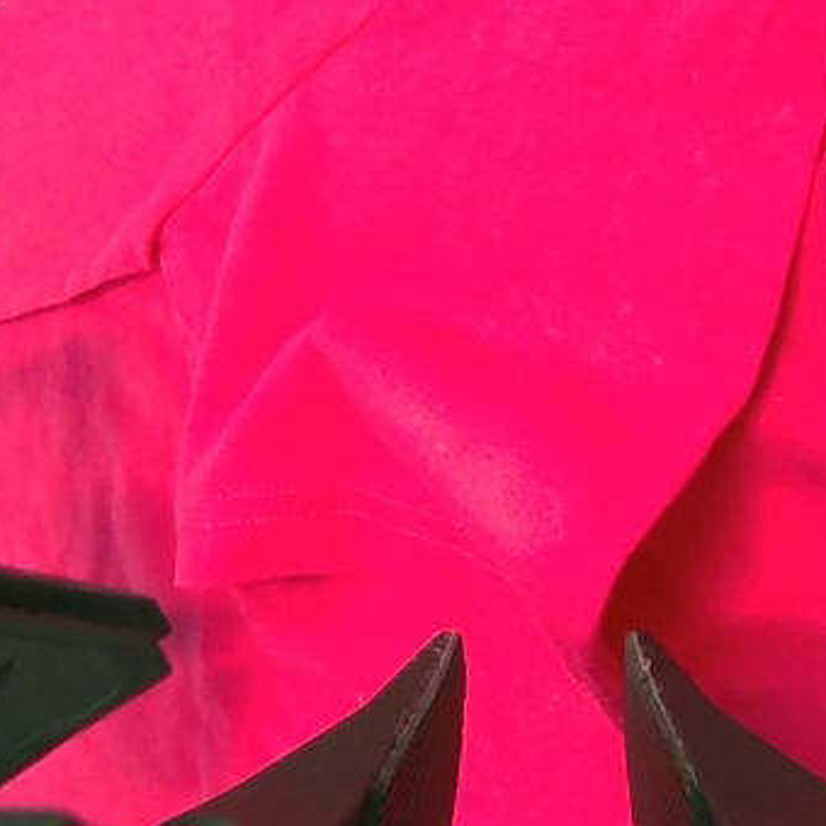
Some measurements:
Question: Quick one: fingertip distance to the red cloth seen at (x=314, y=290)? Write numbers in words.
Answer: one hundred twenty-three millimetres

